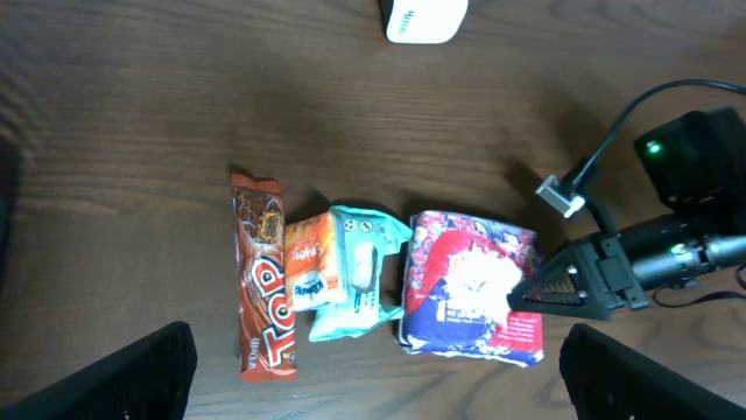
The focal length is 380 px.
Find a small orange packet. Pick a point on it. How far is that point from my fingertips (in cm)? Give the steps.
Where the fingertips would meet: pixel (372, 344), depth ≈ 9.5 cm
Small orange packet: pixel (315, 287), depth ≈ 30.4 cm
Ahead = object depth - fingertip depth = 30.4 - 9.5 = 20.9 cm
Right of the fingertips ≈ -4.8 cm
Down from the fingertips ≈ 2.8 cm
Total distance = sqrt(ahead^2 + right^2 + down^2) = sqrt(20.9^2 + (-4.8)^2 + 2.8^2) = 21.6 cm
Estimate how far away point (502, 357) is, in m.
0.34
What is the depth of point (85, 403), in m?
0.06
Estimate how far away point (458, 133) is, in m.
0.44
